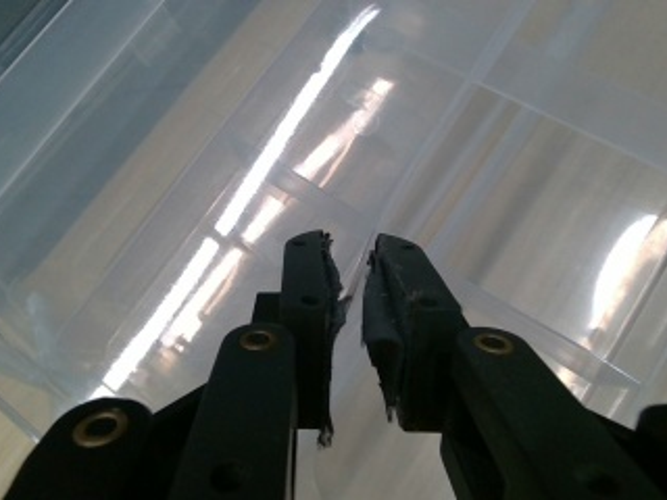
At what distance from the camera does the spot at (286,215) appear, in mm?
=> ~306 mm
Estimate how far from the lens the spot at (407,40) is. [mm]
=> ~334 mm
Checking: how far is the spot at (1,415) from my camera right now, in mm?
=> ~283 mm
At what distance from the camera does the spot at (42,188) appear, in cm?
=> ~32.5 cm
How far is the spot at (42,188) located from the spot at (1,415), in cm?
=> ~16.0 cm
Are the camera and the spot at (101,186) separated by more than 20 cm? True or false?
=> True
